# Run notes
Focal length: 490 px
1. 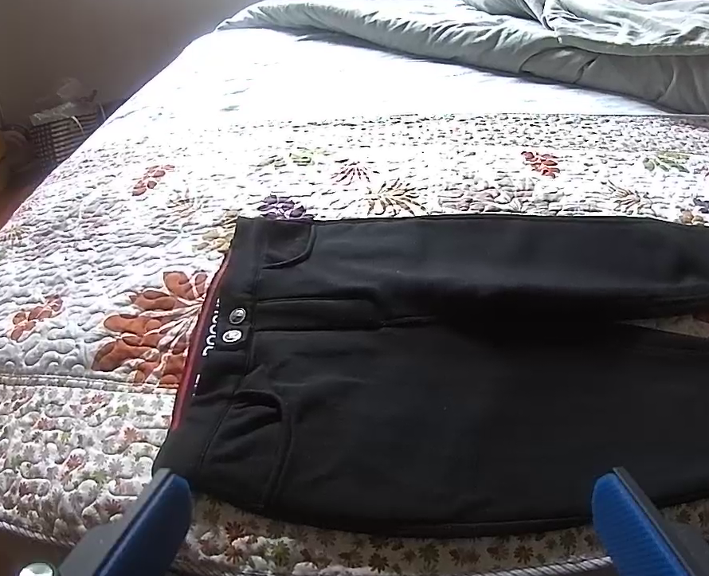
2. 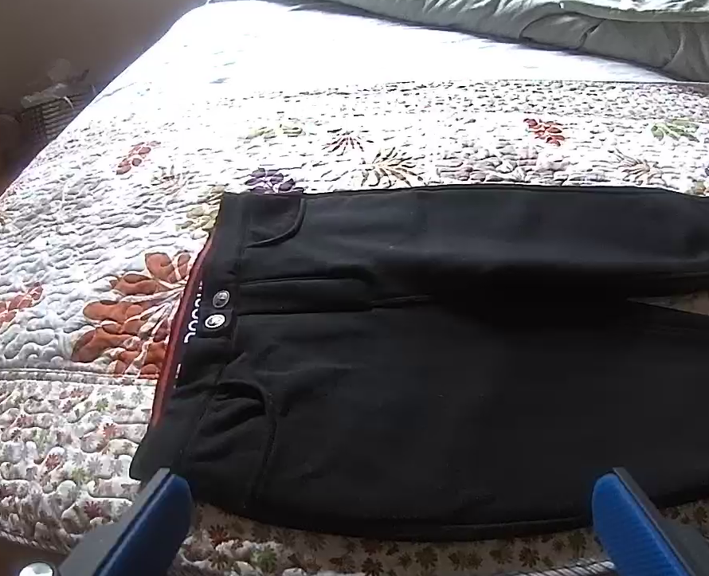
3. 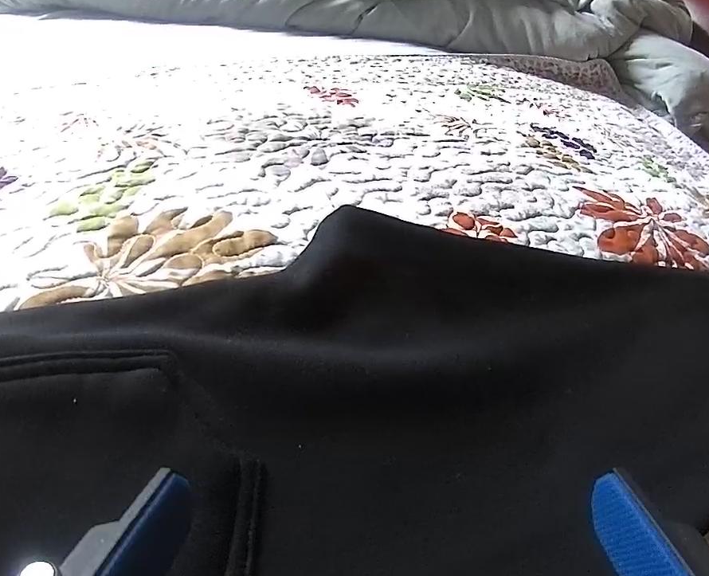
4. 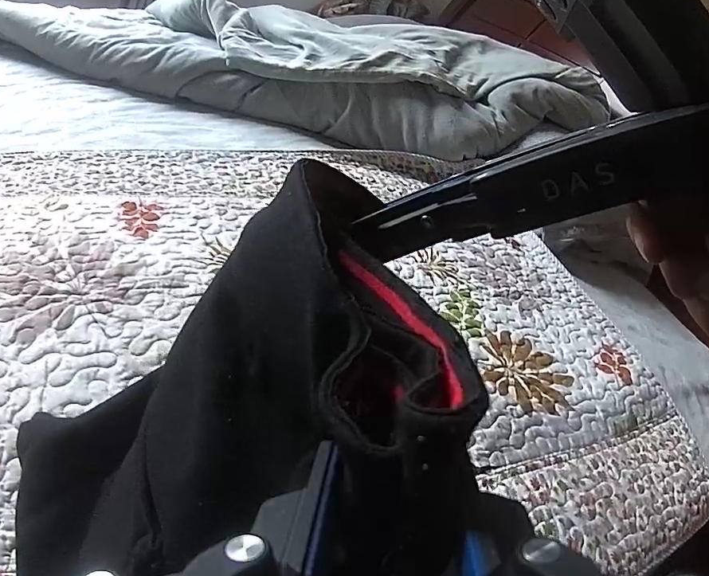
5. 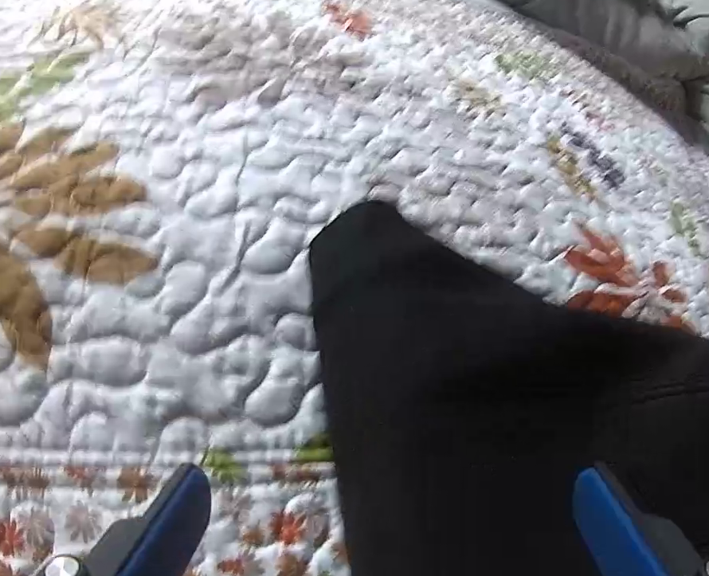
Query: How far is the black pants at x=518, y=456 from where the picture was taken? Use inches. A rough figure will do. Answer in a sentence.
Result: The black pants at x=518, y=456 appear at a camera distance of 6 inches.
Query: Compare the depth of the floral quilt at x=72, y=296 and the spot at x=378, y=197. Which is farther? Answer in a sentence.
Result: Between the spot at x=378, y=197 and the floral quilt at x=72, y=296, the one that lies farther from the camera is the spot at x=378, y=197.
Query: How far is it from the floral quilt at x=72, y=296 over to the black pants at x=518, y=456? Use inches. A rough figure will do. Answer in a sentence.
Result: A string stretched from the floral quilt at x=72, y=296 to the black pants at x=518, y=456 would measure 7 inches.
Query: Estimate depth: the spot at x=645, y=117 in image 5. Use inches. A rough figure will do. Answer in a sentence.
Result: Looking through the camera, the spot at x=645, y=117 in image 5 is about 25 inches away.
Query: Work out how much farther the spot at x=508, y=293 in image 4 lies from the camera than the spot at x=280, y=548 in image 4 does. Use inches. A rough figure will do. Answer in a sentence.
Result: The spot at x=508, y=293 in image 4 is more remote from the camera than the spot at x=280, y=548 in image 4 by 22 inches.
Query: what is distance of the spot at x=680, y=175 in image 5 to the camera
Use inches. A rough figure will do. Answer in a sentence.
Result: In camera coordinates, the spot at x=680, y=175 in image 5 has a depth of 21 inches.
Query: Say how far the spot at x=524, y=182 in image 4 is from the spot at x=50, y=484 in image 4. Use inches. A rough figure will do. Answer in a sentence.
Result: In the real scene, the spot at x=524, y=182 in image 4 and the spot at x=50, y=484 in image 4 are separated by 11 inches, point to point.
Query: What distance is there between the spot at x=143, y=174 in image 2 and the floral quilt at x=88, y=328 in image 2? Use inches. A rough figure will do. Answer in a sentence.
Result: Measured point to point, the spot at x=143, y=174 in image 2 and the floral quilt at x=88, y=328 in image 2 are 11 inches apart.
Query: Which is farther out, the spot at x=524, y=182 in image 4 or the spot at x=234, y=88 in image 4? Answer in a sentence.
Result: Of the spot at x=524, y=182 in image 4 and the spot at x=234, y=88 in image 4, the camera is farther from the spot at x=234, y=88 in image 4.
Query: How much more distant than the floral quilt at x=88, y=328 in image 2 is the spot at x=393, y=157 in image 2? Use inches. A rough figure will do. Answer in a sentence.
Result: The front-to-back separation from the floral quilt at x=88, y=328 in image 2 back to the spot at x=393, y=157 in image 2 is 6 inches.
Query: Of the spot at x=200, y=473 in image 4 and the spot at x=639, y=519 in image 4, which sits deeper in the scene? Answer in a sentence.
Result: Of the two, the spot at x=200, y=473 in image 4 and the spot at x=639, y=519 in image 4, the farther is the spot at x=639, y=519 in image 4.
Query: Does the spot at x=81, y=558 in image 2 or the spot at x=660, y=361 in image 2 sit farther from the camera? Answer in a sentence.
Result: Measured from the camera, the farther of the spot at x=81, y=558 in image 2 and the spot at x=660, y=361 in image 2 is the spot at x=660, y=361 in image 2.
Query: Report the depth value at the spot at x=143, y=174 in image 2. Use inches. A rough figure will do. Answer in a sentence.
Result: The camera sees the spot at x=143, y=174 in image 2 at a depth of 24 inches.
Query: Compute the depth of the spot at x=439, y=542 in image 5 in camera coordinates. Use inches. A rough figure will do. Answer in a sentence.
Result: From the lens, the spot at x=439, y=542 in image 5 is about 5 inches away.
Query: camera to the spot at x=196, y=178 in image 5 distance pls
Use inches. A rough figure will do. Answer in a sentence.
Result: From the look of it, the spot at x=196, y=178 in image 5 is 8 inches from the camera.
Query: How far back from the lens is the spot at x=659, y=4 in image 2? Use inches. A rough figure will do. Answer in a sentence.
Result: Seen from the camera, the spot at x=659, y=4 in image 2 lies at a depth of 29 inches.
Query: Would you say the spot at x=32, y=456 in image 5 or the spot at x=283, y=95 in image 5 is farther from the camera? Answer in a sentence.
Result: Comparing how far the spot at x=32, y=456 in image 5 and the spot at x=283, y=95 in image 5 are from the camera, the farther is the spot at x=283, y=95 in image 5.
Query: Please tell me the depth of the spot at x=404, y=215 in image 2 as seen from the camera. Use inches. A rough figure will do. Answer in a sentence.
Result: The range from the camera to the spot at x=404, y=215 in image 2 is 18 inches.
